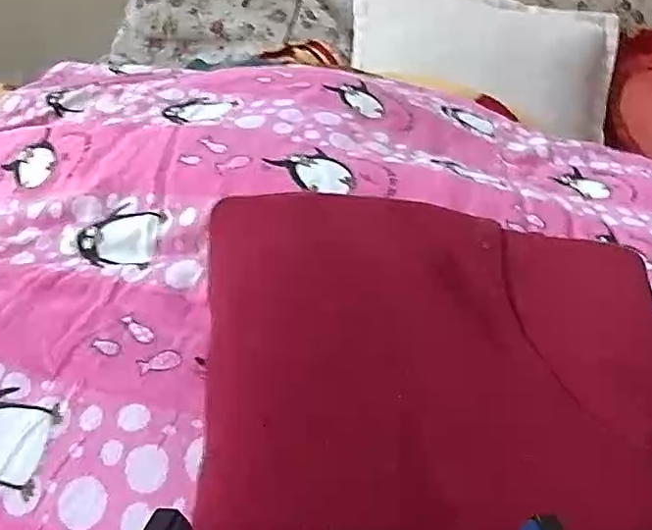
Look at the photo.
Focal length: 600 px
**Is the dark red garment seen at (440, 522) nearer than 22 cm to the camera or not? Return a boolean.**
True

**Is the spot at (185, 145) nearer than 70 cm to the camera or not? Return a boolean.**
True

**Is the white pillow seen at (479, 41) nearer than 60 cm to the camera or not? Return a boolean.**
False

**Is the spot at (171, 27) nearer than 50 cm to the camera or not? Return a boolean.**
False

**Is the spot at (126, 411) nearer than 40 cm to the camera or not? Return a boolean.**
True

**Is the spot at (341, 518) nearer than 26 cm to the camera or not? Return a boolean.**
True

